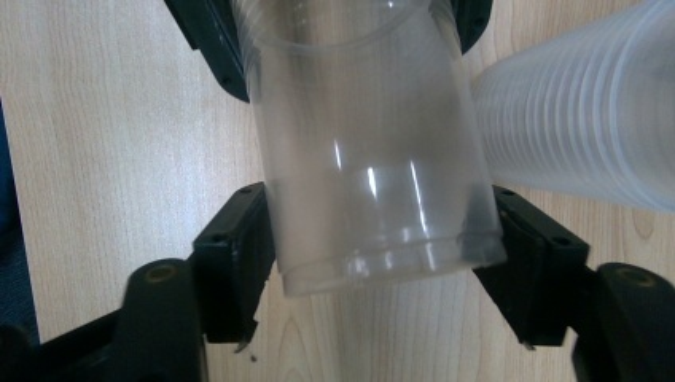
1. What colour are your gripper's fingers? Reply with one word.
Black
2. Depth estimate for the surface at (163, 37), please. Tell me briefly.
Roughly 6.4 in from the viewpoint.
3. quick check: the surface at (110, 241) or the cup seen at (366, 120) closer to cam? Tell me briefly.
The cup seen at (366, 120) is nearer.
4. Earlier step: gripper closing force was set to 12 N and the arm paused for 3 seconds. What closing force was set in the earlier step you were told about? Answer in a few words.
12 N
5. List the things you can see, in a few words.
Clear plastic cup, stacked cups, gripper fingers, wood-grain surface
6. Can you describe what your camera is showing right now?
A clear plastic container is between dark gripper fingers above a pale wood-grain surface, with a stack of similar translucent ones to the right.
